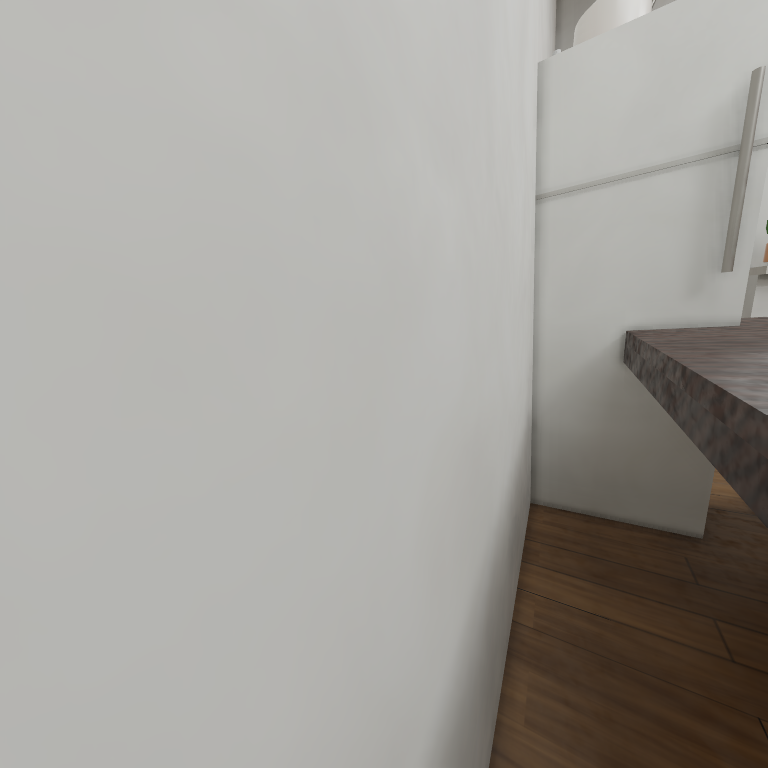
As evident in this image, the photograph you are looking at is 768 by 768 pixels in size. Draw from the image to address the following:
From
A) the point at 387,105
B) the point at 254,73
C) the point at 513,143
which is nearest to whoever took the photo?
the point at 254,73

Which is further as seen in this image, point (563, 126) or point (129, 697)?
point (563, 126)

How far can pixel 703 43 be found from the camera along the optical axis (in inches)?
33.12

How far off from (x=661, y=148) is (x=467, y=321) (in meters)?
1.139

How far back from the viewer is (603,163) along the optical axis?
100.3 centimetres

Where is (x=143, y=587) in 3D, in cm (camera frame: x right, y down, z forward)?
(-6.9, 5.8, 8.6)

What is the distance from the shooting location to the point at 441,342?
0.294 m

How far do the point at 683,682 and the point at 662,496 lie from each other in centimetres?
61.8

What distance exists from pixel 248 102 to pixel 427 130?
194 mm

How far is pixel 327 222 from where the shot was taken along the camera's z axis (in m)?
0.148

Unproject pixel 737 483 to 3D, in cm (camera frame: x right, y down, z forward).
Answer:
(44.9, 12.6, 38.3)

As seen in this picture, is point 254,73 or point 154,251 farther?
point 254,73

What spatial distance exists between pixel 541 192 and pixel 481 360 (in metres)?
1.031

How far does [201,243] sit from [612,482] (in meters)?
1.564

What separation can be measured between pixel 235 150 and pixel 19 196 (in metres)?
0.064

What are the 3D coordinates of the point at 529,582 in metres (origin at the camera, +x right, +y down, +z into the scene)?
(0.493, 0.673, 1.023)

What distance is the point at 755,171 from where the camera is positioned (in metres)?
0.852

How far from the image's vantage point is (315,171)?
14.0cm

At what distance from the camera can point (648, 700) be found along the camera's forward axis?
2.307 feet

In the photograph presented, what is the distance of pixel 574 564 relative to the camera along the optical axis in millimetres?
1073

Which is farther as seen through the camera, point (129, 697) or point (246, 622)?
point (246, 622)

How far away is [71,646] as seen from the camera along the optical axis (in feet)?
0.242

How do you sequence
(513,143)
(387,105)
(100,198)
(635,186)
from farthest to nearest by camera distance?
(635,186)
(513,143)
(387,105)
(100,198)
